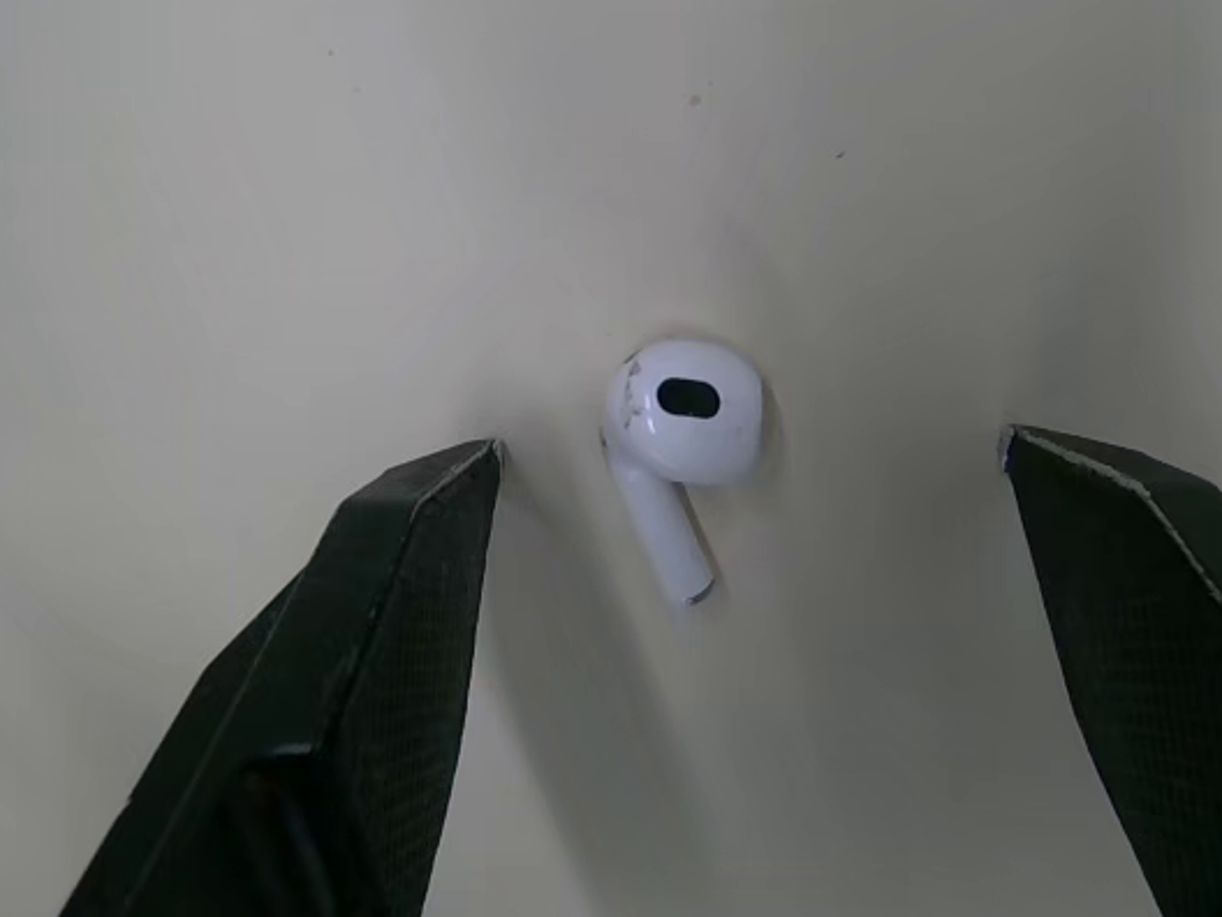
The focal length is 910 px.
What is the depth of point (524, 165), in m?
0.095
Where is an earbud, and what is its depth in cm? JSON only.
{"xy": [683, 415], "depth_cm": 9.5}
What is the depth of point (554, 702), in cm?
11.1
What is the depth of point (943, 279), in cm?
9.6
